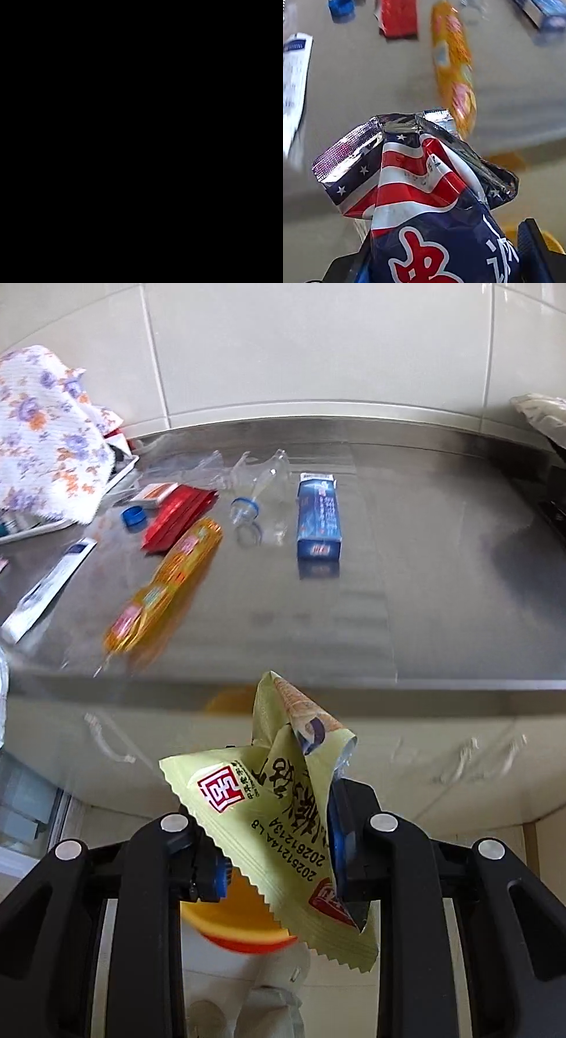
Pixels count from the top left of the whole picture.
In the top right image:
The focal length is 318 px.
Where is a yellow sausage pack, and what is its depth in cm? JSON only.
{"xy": [452, 62], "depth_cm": 26.2}
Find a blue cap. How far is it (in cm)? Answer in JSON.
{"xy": [341, 8], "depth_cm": 33.7}
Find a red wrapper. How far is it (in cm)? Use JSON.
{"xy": [397, 5], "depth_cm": 34.2}
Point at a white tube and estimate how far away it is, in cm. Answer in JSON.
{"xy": [286, 93], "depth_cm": 25.7}
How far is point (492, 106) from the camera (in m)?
0.267
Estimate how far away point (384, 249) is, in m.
0.086
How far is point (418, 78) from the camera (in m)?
0.285
